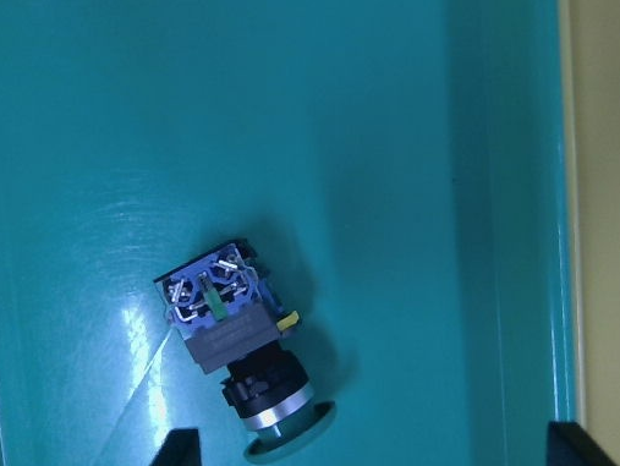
Input: Tell me how far into the scene the spot at (561, 151) sits, measured from the camera. Reply in plain English.
Output: The spot at (561, 151) appears at a camera distance of 19.8 centimetres.
Input: Tell me how far into the scene the spot at (400, 22) sits, measured from the camera. Reply in plain English.
Output: The spot at (400, 22) appears at a camera distance of 22.4 centimetres.
Input: Tell me how far into the scene the spot at (400, 332) sits, measured from the camera. Reply in plain English.
Output: The spot at (400, 332) appears at a camera distance of 23.3 centimetres.
